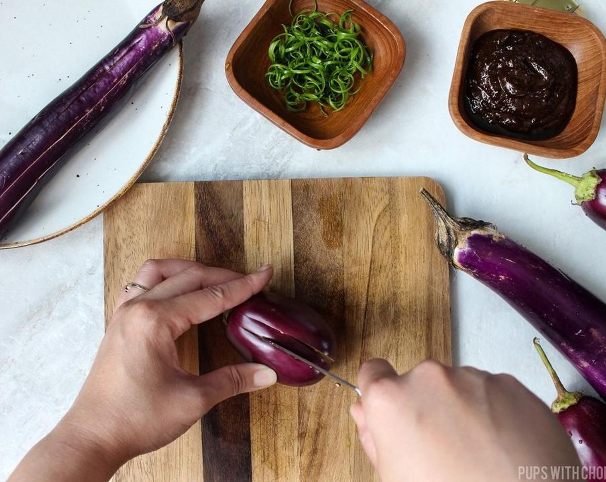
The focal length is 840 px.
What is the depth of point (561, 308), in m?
0.592
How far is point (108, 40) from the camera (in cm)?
61.8
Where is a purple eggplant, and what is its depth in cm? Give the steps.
Position in the image: (283, 333)
Endpoints: (230, 310), (331, 363)
Size in the image = √((331 - 230)² + (363 - 310)²) = 114 px
Real size ≈ 7.7 cm
Depth = focal length × real size / size in the image = 840 × 7.7 / 114 = 56.7 cm
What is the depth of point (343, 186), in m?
0.620
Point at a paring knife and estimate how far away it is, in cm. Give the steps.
Position in the image: (314, 366)
Endpoints: (261, 338), (360, 392)
Size in the image = √((360 - 261)² + (392 - 338)²) = 113 px
Real size ≈ 7.5 cm
Depth = focal length × real size / size in the image = 840 × 7.5 / 113 = 55.8 cm
